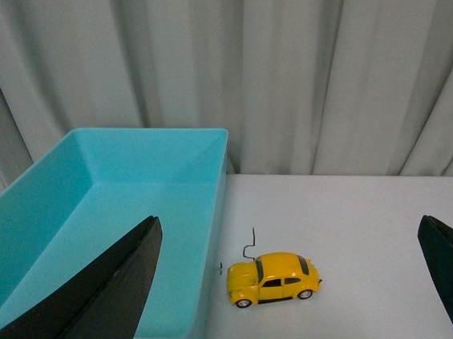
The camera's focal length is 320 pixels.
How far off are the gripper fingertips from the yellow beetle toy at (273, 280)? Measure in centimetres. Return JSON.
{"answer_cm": 26.5}

